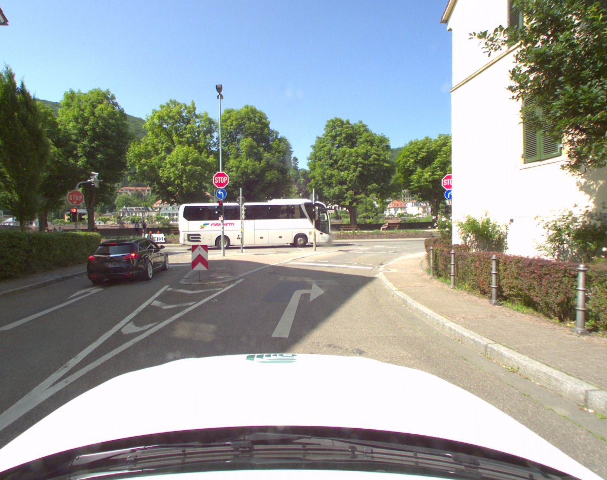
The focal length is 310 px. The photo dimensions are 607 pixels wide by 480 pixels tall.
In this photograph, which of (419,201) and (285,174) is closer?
(285,174)

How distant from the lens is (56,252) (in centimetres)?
1234

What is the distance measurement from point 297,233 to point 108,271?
16.7 m

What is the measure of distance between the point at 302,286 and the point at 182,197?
29.1m

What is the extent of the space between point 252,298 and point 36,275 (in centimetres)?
977

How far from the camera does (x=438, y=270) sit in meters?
9.48

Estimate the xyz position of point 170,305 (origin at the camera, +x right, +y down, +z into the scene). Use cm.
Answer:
(-286, 139, 641)

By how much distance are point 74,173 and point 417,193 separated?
149 ft

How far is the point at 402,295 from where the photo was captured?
7.27 m

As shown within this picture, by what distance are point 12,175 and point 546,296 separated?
22815 millimetres

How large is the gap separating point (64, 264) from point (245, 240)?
487 inches

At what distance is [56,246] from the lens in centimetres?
1232

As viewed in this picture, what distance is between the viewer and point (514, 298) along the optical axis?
5985 millimetres

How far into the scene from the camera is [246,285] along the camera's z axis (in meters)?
8.88

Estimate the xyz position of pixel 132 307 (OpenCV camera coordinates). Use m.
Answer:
(-3.69, 1.43, 6.36)

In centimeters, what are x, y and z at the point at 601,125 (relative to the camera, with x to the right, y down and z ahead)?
(482, -186, 574)

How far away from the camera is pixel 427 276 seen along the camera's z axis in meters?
9.88

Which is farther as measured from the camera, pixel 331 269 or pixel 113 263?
pixel 331 269

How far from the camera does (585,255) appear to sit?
812cm

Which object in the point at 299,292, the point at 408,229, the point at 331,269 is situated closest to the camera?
the point at 299,292

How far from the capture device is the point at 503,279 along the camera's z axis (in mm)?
6073

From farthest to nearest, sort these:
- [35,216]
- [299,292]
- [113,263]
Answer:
1. [35,216]
2. [113,263]
3. [299,292]
